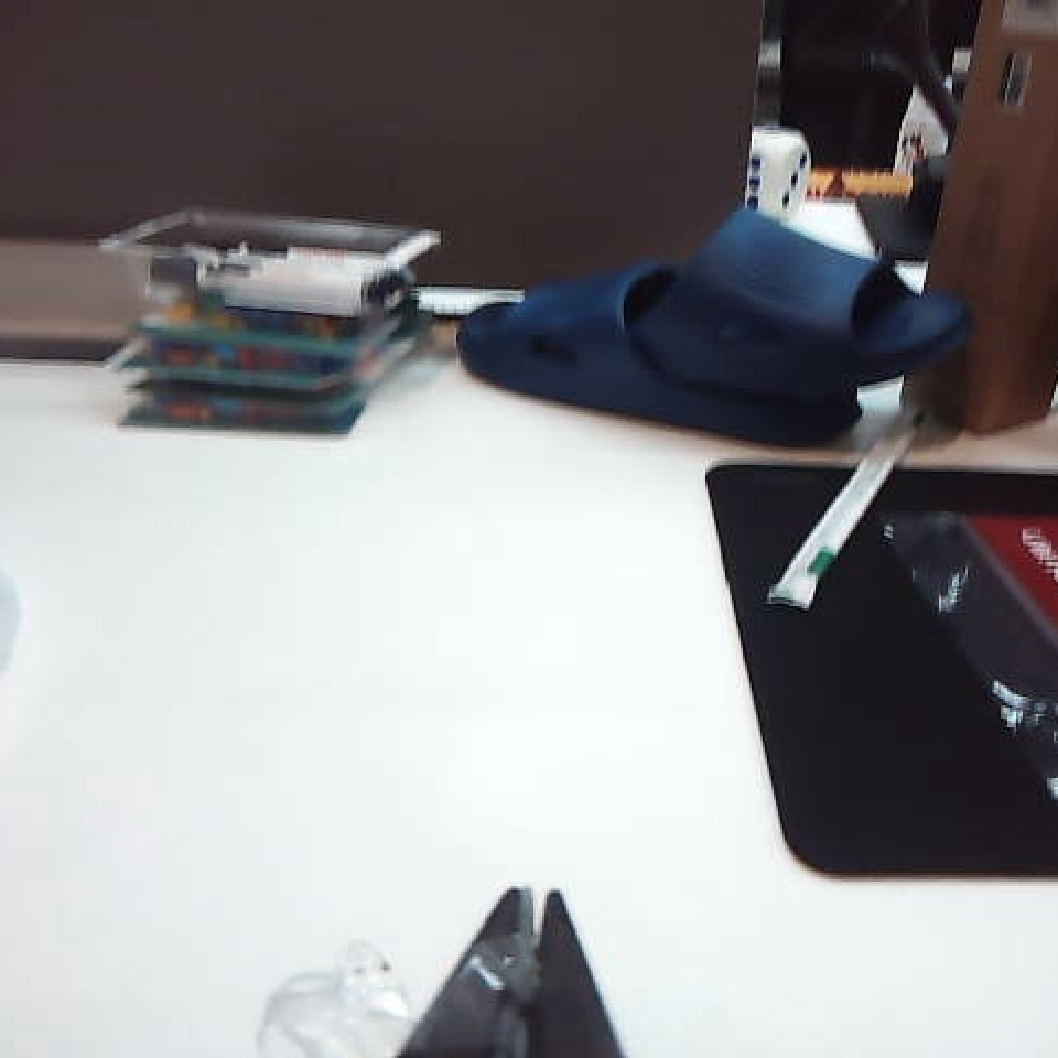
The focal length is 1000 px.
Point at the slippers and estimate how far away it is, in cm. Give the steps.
Location: (710, 331)
Opposite edges: (693, 428), (737, 210)
Size in pixels = √((737 - 693)² + (428 - 210)²) = 222 px
Actual size ≈ 12.6 cm
Depth = focal length · actual size / size in pixels = 1000 · 12.6 / 222 = 56.8 cm
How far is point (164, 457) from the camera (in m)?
0.535
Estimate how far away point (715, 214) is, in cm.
73.0
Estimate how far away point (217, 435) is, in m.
0.564
